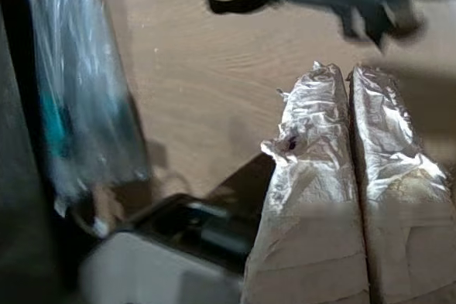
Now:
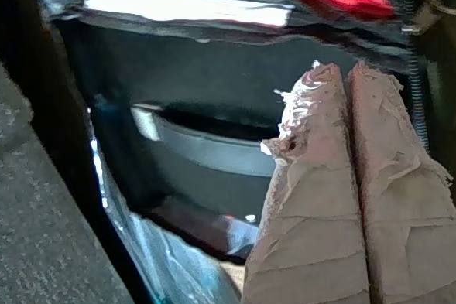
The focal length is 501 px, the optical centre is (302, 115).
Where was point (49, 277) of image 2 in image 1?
out of view
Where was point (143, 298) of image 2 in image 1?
[33, 109]
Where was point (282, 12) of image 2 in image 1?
out of view
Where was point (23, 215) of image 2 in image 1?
out of view
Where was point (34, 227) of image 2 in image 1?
out of view
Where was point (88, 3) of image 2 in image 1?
out of view
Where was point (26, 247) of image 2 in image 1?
out of view
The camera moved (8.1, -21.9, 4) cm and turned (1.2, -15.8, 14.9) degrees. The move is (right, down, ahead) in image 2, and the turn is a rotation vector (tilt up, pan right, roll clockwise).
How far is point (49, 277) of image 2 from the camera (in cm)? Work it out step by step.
Match in image 1: out of view, so can't triangulate
Depth ≈ 70.9 cm
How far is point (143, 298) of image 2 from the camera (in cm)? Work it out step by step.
Match in image 1: (33, 109)
Lens distortion: small
Without the rotation = (33, 109) rotated by (-1.2, 15.8, -14.9) degrees = (198, 165)
Disparity in y = 165 - 298 = -133 px
Pixels from centre = 165 - 115 = 50 px
Depth = (focal length · move down - pixels from centre · move ahead) / disparity = (501 · (-21.9) - 50 · 4) / (-133) = (-10971.9 - 200) / (-133) = -11171.9 / (-133) = 84.0 cm
